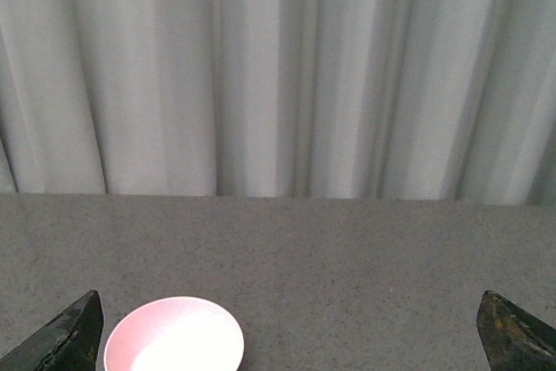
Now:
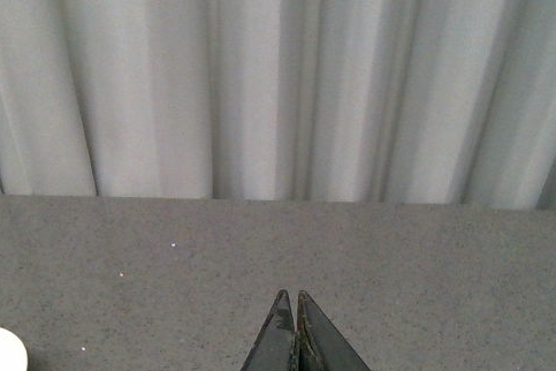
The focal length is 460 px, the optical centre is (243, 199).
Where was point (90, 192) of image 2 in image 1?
[100, 191]
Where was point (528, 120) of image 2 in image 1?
[516, 119]
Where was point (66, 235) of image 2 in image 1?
[78, 229]
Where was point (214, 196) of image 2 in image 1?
[218, 193]
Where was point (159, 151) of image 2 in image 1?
[166, 150]
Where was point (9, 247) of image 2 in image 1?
[25, 240]
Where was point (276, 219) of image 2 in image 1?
[277, 214]
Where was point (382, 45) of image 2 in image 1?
[376, 49]
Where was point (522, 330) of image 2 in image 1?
hidden
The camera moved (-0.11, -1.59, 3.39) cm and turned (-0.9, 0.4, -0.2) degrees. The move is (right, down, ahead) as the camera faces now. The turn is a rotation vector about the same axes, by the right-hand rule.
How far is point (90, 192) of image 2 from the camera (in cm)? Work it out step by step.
Match in image 1: (100, 191)
Lens distortion: small
Without the rotation = (100, 191) rotated by (0.9, -0.4, 0.2) degrees = (96, 183)
Disparity in y = 183 - 192 = -9 px, too small to triangulate
Estimated depth ~ 69.6 cm
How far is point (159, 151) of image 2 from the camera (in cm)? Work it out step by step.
Match in image 1: (166, 150)
Lens distortion: small
Without the rotation = (166, 150) rotated by (0.9, -0.4, 0.2) degrees = (163, 142)
Disparity in y = 142 - 151 = -9 px, too small to triangulate
Estimated depth ~ 64.5 cm
